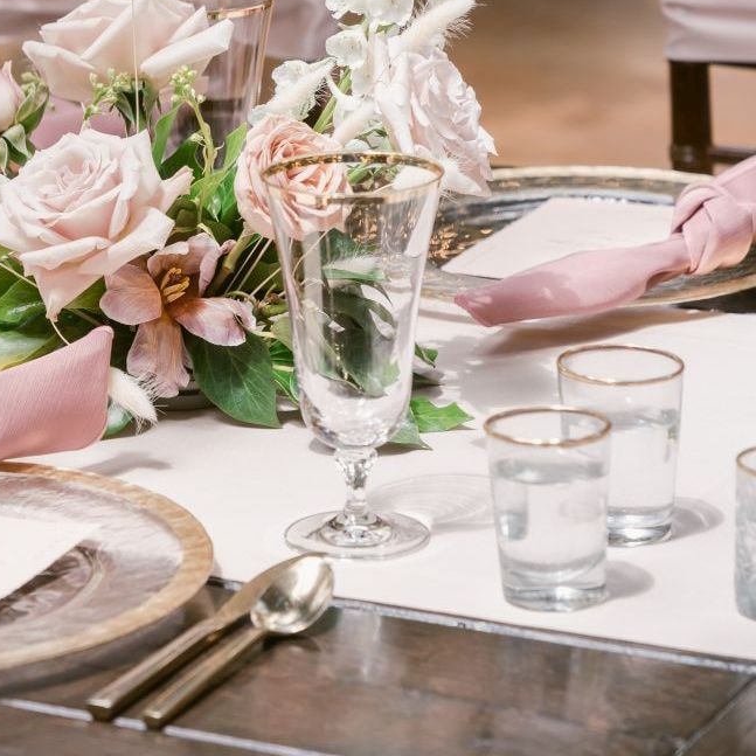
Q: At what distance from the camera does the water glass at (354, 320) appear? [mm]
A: ~1666 mm
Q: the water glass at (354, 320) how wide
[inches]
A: ~3.0 in
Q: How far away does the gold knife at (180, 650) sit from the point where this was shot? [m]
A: ~1.570 m
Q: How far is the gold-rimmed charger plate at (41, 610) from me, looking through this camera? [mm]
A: ~1632 mm
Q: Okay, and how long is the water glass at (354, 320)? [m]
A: ~0.227 m
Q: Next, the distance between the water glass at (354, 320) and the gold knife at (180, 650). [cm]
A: ~22.1 cm
